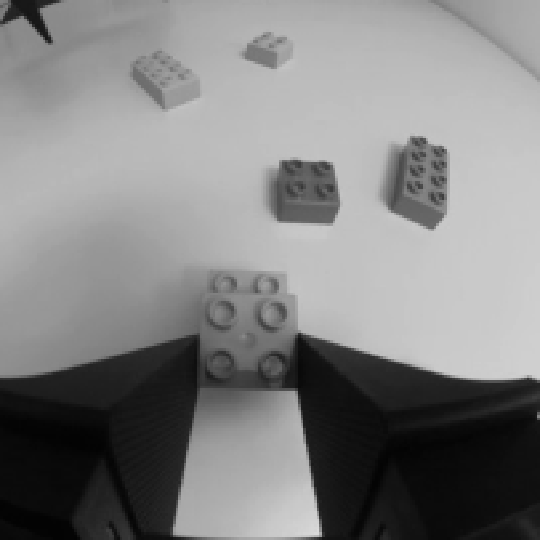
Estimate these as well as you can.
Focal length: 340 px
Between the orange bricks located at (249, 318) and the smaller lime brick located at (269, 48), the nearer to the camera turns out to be the orange bricks.
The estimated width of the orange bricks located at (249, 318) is 3.2 centimeters.
